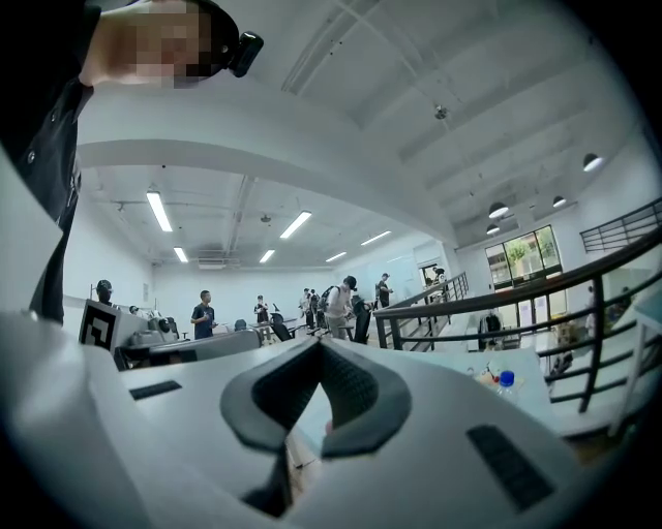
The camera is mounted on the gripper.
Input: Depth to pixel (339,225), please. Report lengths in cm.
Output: Around 512.6 cm.
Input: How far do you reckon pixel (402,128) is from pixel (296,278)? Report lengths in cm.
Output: Around 584.8 cm.
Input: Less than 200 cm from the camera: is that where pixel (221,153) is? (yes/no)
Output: Yes.
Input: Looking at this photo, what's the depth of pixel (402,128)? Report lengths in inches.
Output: Around 80.5 in.
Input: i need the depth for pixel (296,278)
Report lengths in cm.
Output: Around 641.6 cm.
